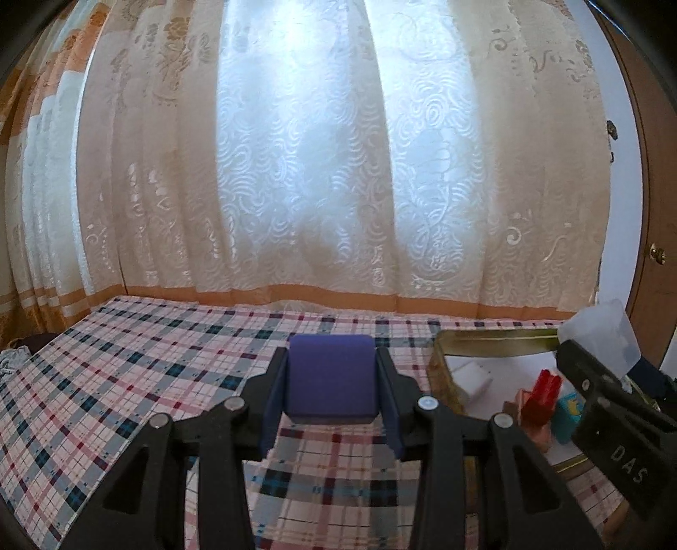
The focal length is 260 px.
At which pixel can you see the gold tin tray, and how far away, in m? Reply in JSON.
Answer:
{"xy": [491, 336], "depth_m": 0.275}

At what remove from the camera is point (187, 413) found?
212mm

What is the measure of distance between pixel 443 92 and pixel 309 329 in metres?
0.405

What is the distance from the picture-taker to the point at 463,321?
395mm

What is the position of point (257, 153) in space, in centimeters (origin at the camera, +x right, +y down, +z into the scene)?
(-11.3, -20.9, 34.7)

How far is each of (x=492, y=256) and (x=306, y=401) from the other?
0.396 metres

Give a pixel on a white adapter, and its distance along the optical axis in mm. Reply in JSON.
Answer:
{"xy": [470, 377], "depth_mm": 227}

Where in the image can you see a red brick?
(546, 394)

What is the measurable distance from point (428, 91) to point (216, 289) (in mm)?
477

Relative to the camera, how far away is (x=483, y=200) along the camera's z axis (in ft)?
1.049

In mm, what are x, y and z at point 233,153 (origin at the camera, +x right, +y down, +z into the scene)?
(-146, -204, 330)

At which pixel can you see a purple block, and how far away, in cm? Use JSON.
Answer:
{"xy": [331, 379], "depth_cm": 10.2}

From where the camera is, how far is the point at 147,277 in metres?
0.456

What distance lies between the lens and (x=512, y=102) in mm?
249

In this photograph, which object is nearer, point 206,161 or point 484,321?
point 206,161

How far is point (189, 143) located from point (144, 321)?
0.322m

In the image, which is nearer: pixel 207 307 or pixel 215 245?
pixel 215 245

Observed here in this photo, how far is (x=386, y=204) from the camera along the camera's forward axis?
34.6 centimetres

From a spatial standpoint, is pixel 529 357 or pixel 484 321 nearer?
pixel 529 357

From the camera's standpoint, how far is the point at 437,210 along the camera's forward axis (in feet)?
1.120

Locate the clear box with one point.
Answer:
(605, 334)

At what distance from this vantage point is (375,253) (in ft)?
1.254
